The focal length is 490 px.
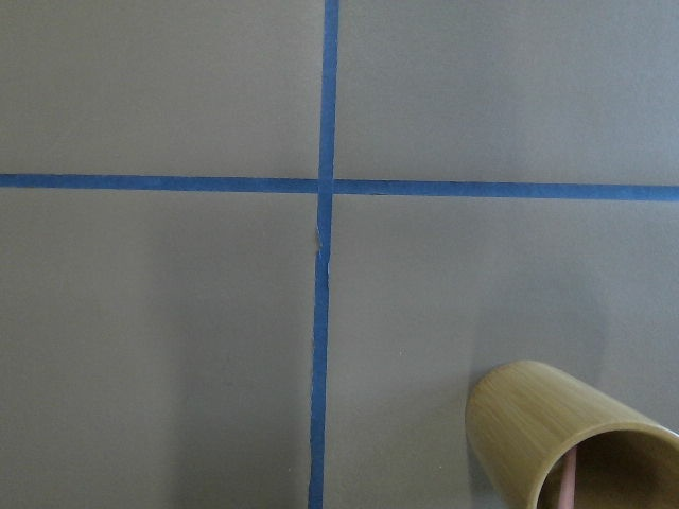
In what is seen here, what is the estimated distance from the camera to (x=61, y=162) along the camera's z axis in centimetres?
34.2

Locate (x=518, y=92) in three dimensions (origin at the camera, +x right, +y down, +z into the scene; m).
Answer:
(0.119, -0.108, 0.329)

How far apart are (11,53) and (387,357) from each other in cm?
33.8

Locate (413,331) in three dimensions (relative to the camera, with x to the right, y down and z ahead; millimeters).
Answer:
(49, 53, 331)

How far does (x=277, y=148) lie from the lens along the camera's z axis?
336mm

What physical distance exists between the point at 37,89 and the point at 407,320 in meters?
0.304

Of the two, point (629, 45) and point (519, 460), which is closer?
point (519, 460)

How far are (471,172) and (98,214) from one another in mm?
258

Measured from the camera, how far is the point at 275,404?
0.335m

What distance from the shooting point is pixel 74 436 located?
1.118 ft

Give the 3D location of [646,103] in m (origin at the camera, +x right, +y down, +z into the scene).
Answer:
(0.203, -0.100, 0.325)

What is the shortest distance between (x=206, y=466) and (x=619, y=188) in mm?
336

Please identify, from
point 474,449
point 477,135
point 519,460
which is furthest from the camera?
point 477,135

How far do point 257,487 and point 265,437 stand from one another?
0.114 feet

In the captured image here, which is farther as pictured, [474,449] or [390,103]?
[390,103]

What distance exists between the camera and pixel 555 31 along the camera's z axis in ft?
1.076

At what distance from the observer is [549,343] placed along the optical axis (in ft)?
1.073

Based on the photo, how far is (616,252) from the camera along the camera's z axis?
1.068 ft

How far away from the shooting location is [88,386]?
0.341m

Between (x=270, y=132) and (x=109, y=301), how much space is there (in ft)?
0.530

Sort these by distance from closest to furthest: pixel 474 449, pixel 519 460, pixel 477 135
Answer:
1. pixel 519 460
2. pixel 474 449
3. pixel 477 135

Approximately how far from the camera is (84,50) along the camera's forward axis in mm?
341

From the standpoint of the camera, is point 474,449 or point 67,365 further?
point 67,365
